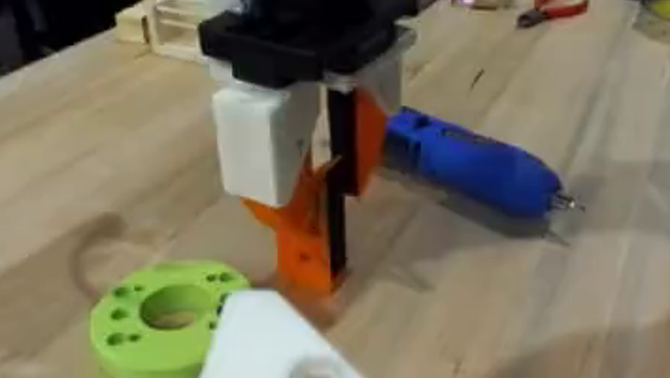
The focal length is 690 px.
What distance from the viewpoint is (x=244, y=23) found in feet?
1.01

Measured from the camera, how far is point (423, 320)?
0.40 meters

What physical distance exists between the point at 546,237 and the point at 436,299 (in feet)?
0.34

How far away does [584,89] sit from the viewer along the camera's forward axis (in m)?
0.65

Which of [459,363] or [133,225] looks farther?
[133,225]

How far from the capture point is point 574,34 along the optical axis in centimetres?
78.1

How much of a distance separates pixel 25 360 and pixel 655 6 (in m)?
0.74

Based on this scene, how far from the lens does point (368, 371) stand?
368 millimetres

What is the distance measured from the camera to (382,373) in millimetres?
366

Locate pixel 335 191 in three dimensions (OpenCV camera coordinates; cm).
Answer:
(0.1, 0.2, 38.9)

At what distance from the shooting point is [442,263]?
1.443 ft

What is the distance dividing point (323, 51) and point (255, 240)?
0.21 meters

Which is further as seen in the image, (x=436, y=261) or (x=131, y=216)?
(x=131, y=216)

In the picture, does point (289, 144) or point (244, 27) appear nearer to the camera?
point (244, 27)

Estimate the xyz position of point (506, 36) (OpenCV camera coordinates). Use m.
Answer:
(0.199, -0.175, 0.779)

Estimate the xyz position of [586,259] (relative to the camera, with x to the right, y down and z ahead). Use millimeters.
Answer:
(165, 47, 438)

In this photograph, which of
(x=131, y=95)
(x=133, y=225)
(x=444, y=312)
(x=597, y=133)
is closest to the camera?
(x=444, y=312)

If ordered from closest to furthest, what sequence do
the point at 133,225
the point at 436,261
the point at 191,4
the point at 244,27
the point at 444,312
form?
the point at 244,27
the point at 444,312
the point at 436,261
the point at 133,225
the point at 191,4

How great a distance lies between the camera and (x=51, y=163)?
0.56 metres

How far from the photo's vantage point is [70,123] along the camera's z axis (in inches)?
24.33

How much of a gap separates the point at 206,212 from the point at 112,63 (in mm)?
306

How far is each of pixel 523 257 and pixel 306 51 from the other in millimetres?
229

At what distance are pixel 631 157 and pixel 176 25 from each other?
47.2 cm
